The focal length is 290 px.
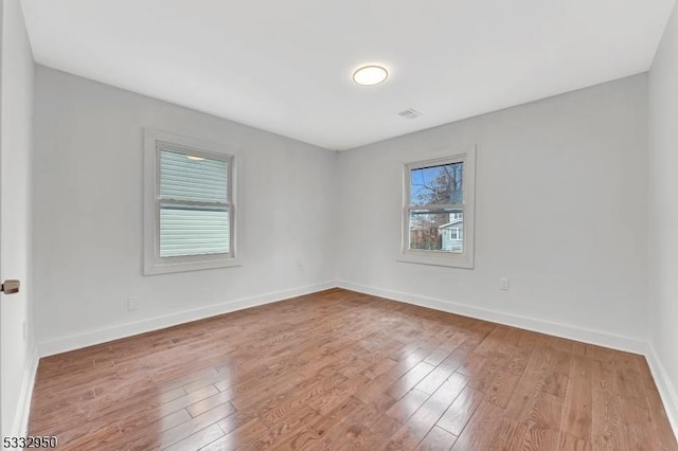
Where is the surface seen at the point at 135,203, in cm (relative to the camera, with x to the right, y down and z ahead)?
(-199, -21, 283)

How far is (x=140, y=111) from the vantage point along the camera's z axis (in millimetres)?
2865

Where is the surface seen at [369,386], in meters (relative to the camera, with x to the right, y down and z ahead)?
(0.20, 1.08, 1.94)

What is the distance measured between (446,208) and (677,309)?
7.43 ft

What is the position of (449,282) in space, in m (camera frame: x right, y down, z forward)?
(1.37, 0.70, 3.61)

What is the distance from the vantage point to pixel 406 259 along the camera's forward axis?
4055 mm

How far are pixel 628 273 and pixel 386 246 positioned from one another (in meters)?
2.55

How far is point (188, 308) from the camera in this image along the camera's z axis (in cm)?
320

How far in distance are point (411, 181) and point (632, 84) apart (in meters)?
2.29

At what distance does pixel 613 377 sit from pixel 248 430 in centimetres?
250

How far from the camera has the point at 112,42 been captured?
208 centimetres

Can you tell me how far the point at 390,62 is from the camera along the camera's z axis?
2.31m

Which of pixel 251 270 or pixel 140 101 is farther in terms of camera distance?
pixel 251 270

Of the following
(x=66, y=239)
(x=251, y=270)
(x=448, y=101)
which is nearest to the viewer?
(x=66, y=239)

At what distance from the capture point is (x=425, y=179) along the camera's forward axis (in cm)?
398

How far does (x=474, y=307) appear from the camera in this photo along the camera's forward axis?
3.39m

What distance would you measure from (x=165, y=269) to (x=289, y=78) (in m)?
2.26

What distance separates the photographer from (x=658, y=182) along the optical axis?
2.12 m

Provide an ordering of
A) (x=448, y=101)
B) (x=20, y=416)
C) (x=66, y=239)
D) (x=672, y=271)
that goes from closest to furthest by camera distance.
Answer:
(x=20, y=416)
(x=672, y=271)
(x=66, y=239)
(x=448, y=101)

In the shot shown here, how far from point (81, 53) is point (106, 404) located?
2.49 m

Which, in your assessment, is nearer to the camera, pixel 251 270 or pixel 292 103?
pixel 292 103

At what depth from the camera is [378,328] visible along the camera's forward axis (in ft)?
9.96

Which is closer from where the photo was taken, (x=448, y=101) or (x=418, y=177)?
(x=448, y=101)
